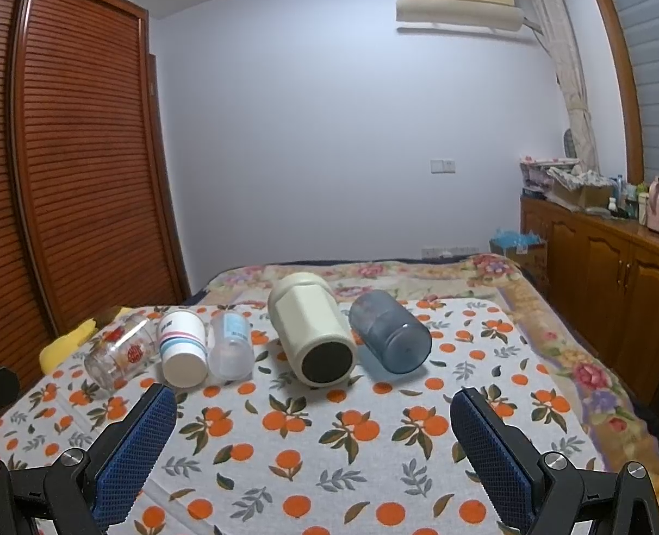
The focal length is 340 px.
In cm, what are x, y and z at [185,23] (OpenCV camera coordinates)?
(-105.3, -189.3, 186.6)

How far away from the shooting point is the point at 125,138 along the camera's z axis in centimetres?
107.5

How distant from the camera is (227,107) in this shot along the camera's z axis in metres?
2.080

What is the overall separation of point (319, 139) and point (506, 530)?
2224 mm

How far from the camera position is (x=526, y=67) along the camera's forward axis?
176.3 centimetres

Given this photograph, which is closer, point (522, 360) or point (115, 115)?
point (522, 360)

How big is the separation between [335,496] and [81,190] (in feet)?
3.695

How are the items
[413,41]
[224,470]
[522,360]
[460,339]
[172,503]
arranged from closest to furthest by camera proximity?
[172,503], [224,470], [522,360], [460,339], [413,41]

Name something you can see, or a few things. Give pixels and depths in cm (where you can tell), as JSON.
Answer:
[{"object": "wooden sideboard", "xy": [622, 279]}, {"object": "blue translucent cup", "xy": [391, 331], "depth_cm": 34.2}, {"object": "flowered bedspread", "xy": [377, 271], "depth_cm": 146.4}, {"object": "white striped cup", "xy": [181, 347], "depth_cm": 33.9}, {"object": "large cream cup", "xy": [315, 334], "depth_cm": 32.2}, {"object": "clear plastic cup", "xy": [230, 345]}]

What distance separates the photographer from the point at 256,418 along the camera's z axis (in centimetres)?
30.1

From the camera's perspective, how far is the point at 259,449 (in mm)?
260

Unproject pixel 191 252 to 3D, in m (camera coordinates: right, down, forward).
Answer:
(-1.076, -0.131, 2.459)

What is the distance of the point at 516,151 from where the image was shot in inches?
77.98

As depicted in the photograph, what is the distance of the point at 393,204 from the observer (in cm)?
221.1

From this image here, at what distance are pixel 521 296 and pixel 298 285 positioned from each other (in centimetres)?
97.1

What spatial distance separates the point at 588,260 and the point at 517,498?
1.760 meters

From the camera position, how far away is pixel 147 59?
113.4 centimetres

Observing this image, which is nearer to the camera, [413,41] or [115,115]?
[115,115]
